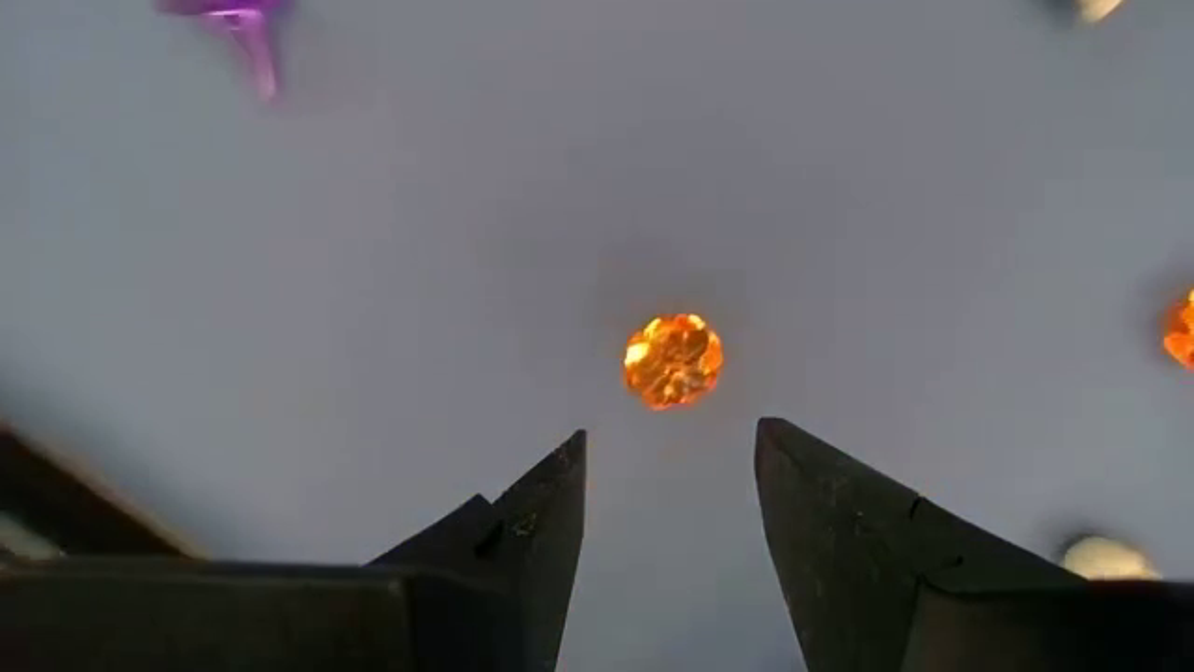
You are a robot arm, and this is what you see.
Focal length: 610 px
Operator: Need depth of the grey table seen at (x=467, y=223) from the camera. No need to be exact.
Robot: 14cm.
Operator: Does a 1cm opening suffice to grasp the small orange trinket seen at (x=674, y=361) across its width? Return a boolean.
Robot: False
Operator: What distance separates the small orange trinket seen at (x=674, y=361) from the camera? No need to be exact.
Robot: 15cm.
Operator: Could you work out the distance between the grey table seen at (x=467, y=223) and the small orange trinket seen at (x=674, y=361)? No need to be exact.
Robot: 6cm.
